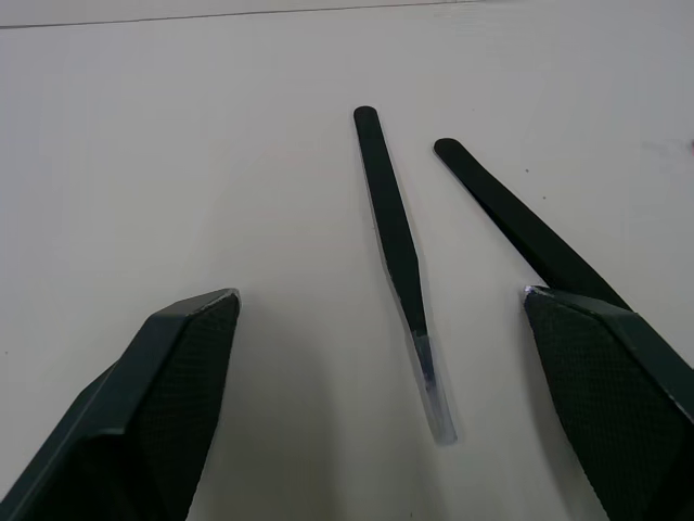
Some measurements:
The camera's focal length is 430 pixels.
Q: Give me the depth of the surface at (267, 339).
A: 9.5 cm
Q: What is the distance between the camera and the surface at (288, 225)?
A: 11.2 cm
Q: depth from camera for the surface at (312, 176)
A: 12.1 cm
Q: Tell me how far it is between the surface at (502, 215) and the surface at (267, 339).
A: 6.6 cm
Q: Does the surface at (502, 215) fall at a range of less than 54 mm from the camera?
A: No
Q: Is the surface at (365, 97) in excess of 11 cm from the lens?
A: Yes
